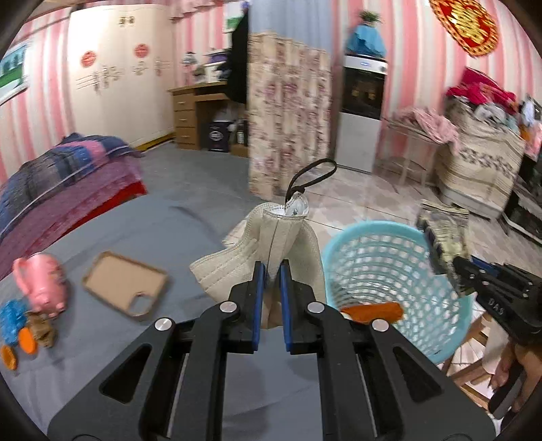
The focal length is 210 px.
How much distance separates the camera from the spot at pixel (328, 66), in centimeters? Looks like 116.2 centimeters.
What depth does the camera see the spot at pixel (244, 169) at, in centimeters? About 170.6 centimeters from the camera.
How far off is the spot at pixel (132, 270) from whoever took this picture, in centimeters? The camera is 23.7 centimeters from the spot at pixel (132, 270).
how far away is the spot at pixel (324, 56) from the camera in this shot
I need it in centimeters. I'd estimate 108.8 centimeters.
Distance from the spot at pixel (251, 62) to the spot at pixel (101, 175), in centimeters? They're about 96.4 centimeters apart.
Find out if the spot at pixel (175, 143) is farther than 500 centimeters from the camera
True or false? false
